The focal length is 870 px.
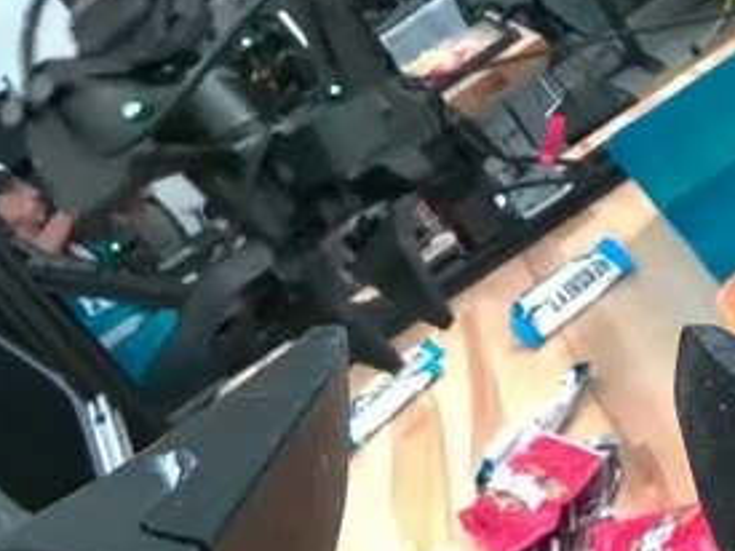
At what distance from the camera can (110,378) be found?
31.60 inches

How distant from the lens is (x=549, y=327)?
22.92 inches

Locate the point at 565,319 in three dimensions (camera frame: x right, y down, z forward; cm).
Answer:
(13.5, 2.9, 58.2)

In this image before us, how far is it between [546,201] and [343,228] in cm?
31.0

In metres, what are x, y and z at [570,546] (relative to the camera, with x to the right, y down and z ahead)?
(0.090, 0.118, 0.380)

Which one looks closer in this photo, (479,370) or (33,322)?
(479,370)

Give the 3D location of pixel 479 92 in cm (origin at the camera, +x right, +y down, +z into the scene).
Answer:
(22.9, -37.0, 172.3)

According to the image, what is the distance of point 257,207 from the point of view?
46.1 cm

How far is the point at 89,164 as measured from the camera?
0.42 meters

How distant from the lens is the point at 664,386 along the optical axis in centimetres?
44.9

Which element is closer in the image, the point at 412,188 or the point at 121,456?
the point at 412,188

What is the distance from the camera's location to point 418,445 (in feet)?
1.90

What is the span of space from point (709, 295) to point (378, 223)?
0.651ft

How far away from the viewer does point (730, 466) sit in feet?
0.30

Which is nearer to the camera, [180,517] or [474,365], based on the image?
[180,517]

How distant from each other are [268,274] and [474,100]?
4.509 ft

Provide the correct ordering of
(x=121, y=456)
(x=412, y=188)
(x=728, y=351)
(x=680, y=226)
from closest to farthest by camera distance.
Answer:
1. (x=728, y=351)
2. (x=412, y=188)
3. (x=680, y=226)
4. (x=121, y=456)

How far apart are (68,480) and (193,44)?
3.21 m

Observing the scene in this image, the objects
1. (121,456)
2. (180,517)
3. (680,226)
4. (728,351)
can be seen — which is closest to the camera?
(180,517)

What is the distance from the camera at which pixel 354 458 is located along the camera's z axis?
0.62 metres

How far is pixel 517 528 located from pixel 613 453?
60mm

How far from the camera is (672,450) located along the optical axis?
0.40 metres

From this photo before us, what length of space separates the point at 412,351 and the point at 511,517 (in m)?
0.30
